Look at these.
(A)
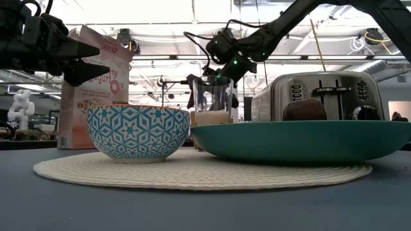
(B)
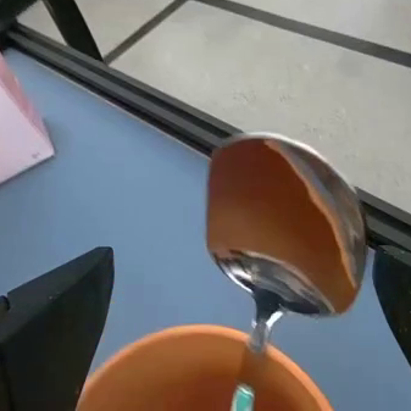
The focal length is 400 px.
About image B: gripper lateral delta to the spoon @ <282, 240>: right by 0.3 inches
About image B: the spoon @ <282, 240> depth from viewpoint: 3.5 inches
